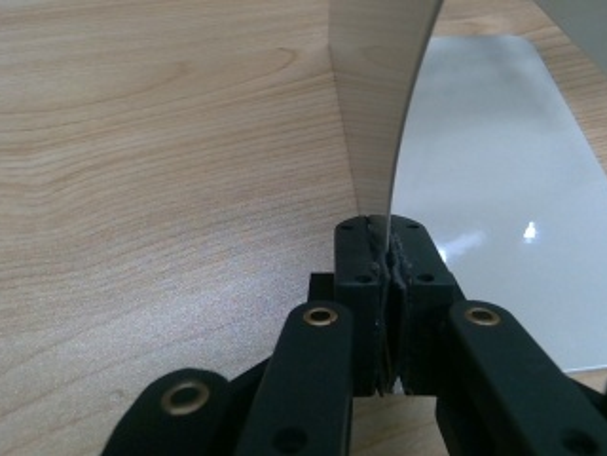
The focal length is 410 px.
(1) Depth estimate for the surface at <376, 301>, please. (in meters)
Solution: 0.076 m
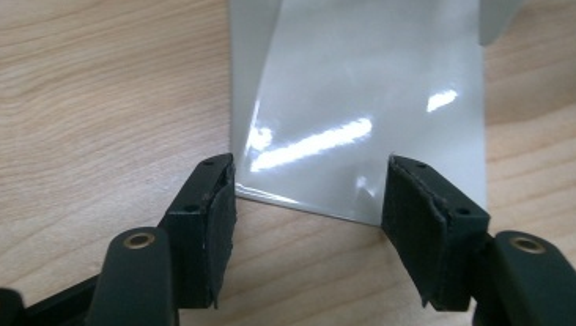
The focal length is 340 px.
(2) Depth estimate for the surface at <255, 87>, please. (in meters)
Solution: 0.127 m
